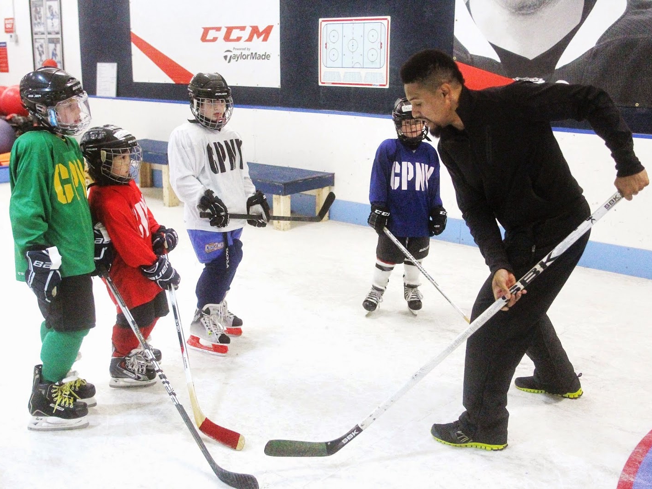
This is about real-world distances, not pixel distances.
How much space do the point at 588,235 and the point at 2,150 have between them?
21.3ft

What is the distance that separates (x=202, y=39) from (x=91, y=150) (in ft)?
13.4

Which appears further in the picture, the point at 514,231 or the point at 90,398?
the point at 90,398

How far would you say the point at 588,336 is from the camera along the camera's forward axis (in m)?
3.06

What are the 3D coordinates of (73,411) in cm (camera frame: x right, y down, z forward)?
(-86, 57, 227)

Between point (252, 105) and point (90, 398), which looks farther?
point (252, 105)

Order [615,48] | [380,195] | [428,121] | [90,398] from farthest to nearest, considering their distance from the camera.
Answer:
[615,48], [380,195], [90,398], [428,121]

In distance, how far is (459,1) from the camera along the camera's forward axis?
4.52 meters

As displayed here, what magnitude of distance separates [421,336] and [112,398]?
1386mm

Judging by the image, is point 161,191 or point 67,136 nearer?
point 67,136

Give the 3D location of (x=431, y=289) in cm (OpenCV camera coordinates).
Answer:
(60, 26, 377)

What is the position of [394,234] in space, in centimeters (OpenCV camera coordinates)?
(34, -5, 325)

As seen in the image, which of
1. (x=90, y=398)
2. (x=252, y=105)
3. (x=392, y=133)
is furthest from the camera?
(x=252, y=105)

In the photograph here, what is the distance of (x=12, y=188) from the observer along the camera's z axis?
7.02ft

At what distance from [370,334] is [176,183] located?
113cm

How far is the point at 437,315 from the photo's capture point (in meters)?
3.35

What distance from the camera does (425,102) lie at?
73.6 inches

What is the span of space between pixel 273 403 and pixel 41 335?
0.86 meters

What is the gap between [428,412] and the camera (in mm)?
2374

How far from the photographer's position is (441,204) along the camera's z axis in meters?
3.28

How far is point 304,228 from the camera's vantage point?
516cm

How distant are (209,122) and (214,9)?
357cm

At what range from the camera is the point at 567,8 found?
4.05 m
